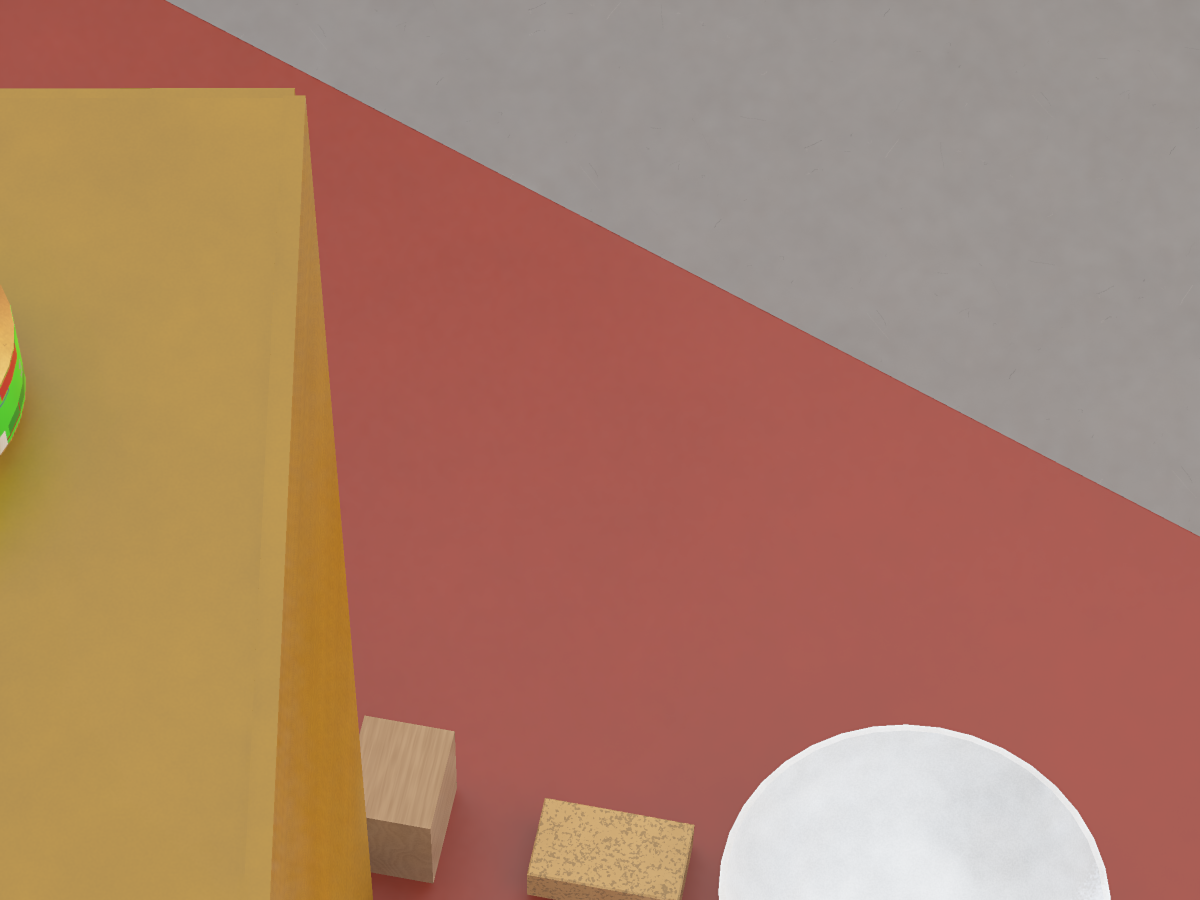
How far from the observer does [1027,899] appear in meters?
1.528

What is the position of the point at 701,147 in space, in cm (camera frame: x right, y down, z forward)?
(7.9, -23.4, 266.2)

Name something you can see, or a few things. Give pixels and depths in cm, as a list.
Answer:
- box (607,855): 153.1 cm

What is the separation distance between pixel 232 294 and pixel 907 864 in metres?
0.620

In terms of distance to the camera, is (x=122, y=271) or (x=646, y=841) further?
(x=646, y=841)

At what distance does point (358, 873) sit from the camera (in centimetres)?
139.5

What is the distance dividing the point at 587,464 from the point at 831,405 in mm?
126

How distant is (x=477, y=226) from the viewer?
1758 millimetres

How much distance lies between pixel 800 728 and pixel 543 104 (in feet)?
3.837

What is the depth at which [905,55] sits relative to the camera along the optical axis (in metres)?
2.719

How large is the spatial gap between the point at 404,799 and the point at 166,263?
0.521 metres

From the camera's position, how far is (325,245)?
5.739ft

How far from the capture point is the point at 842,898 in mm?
1539

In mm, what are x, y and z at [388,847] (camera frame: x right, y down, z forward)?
(-94, 176, 1524)

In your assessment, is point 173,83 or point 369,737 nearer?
point 369,737

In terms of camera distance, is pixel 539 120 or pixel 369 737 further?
pixel 539 120

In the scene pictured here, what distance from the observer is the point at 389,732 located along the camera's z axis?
5.019ft

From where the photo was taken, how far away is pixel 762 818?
1.518 meters
